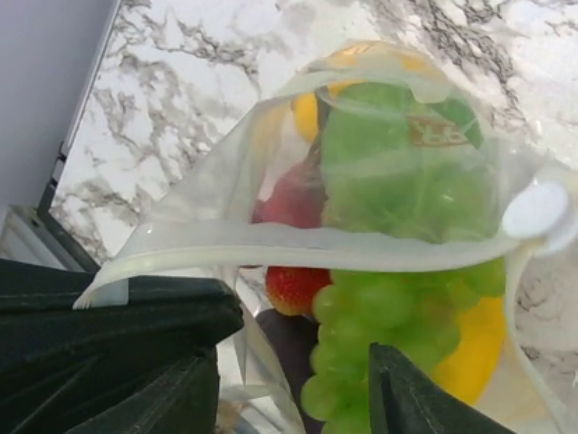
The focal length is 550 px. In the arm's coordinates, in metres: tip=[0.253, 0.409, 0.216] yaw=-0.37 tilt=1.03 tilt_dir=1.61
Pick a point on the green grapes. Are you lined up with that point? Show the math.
Green grapes: pixel (390, 311)
Where the gripper would land, going straight down: (498, 329)
Offset right in the image ≈ 0.004 m
Offset up in the image ≈ 0.012 m
Image right, in the arm's axes = (cos(yaw), sin(yaw)) = (cos(-0.37), sin(-0.37)) = (0.932, -0.362)
Image up, in the arm's axes = (-sin(yaw), cos(yaw)) = (0.362, 0.932)
Move = offset right × image right + offset up × image up = 0.004 × (0.932, -0.362) + 0.012 × (0.362, 0.932) = (0.008, 0.010) m
Goal = tip + move = (0.253, 0.409) + (0.008, 0.010) = (0.261, 0.419) m
Distance to move = √(0.008² + 0.010²) = 0.013 m
Lined up (within 0.02 m)? 0.013 < 0.02, so yes
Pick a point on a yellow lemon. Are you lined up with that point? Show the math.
Yellow lemon: pixel (480, 346)
Where the gripper would land, going straight down: (498, 329)
Offset right in the image ≈ 0.020 m, after correcting for the viewing angle (in raw pixels, the point is left of the landing spot)
Offset up in the image ≈ -0.003 m
Image right, in the arm's axes = (cos(yaw), sin(yaw)) = (cos(-0.37), sin(-0.37)) = (0.932, -0.362)
Image up, in the arm's axes = (-sin(yaw), cos(yaw)) = (0.362, 0.932)
Move = offset right × image right + offset up × image up = 0.020 × (0.932, -0.362) + (-0.003) × (0.362, 0.932) = (0.018, -0.010) m
Goal = tip + move = (0.253, 0.409) + (0.018, -0.010) = (0.271, 0.399) m
Distance to move = √(0.018² + (-0.010)²) = 0.021 m
Lined up (within 0.02 m)? 0.021 ≥ 0.02, so no
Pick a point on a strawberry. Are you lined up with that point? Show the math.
Strawberry: pixel (296, 288)
Where the gripper would land, going straight down: (498, 329)
Offset right in the image ≈ -0.079 m
Offset up in the image ≈ 0.024 m
Image right, in the arm's axes = (cos(yaw), sin(yaw)) = (cos(-0.37), sin(-0.37)) = (0.932, -0.362)
Image up, in the arm's axes = (-sin(yaw), cos(yaw)) = (0.362, 0.932)
Move = offset right × image right + offset up × image up = -0.079 × (0.932, -0.362) + 0.024 × (0.362, 0.932) = (-0.065, 0.051) m
Goal = tip + move = (0.253, 0.409) + (-0.065, 0.051) = (0.188, 0.460) m
Distance to move = √((-0.065)² + 0.051²) = 0.083 m
Lined up (within 0.02 m)? 0.083 ≥ 0.02, so no
